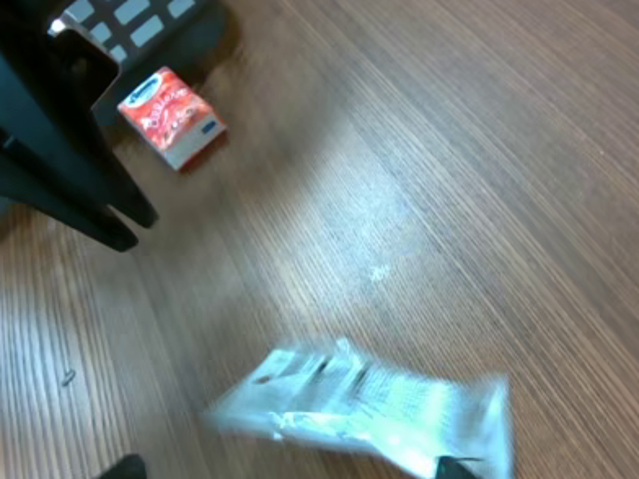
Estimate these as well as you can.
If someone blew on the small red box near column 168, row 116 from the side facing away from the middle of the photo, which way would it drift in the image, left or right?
right
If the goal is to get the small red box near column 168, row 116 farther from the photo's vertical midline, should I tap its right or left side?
right
